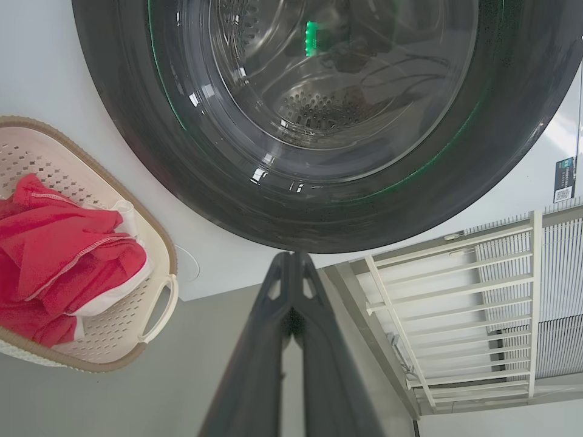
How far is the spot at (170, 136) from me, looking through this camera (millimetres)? approximately 401 millimetres
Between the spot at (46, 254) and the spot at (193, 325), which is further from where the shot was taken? the spot at (193, 325)
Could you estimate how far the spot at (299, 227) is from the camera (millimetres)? approximately 448 millimetres
